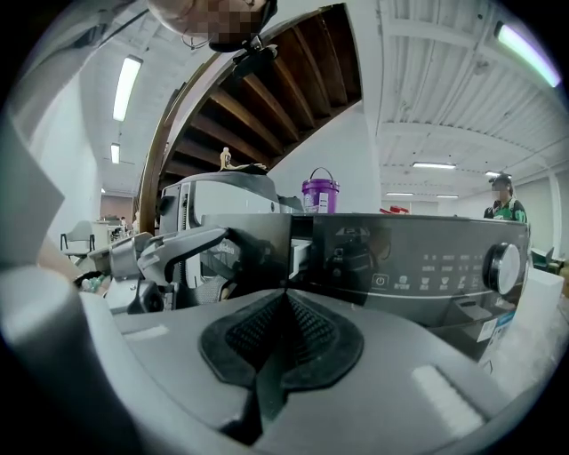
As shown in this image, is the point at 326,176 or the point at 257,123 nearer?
the point at 257,123

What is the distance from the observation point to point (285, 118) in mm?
1290

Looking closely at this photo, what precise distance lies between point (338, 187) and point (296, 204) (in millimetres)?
785

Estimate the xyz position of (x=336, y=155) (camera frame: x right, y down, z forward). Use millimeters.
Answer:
(627, -856, 1531)

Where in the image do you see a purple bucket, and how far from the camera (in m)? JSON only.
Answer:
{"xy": [319, 194], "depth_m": 0.526}

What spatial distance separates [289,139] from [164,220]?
5.461ft

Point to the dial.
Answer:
[505,264]

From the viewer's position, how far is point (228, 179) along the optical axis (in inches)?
20.41

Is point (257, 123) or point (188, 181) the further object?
point (257, 123)

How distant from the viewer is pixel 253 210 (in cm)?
58.5

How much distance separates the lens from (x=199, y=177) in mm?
538

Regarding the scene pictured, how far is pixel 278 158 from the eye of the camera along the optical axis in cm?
180.6

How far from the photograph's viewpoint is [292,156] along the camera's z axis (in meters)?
1.751

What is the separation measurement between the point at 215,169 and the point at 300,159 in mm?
1113

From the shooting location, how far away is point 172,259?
11.6 cm

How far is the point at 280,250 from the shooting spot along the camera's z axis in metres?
0.122

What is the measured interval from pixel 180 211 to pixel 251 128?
1117 mm

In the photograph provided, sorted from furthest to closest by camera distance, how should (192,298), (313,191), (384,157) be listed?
1. (384,157)
2. (313,191)
3. (192,298)

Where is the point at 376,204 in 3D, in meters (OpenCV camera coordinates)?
(1.055, -0.224, 1.402)
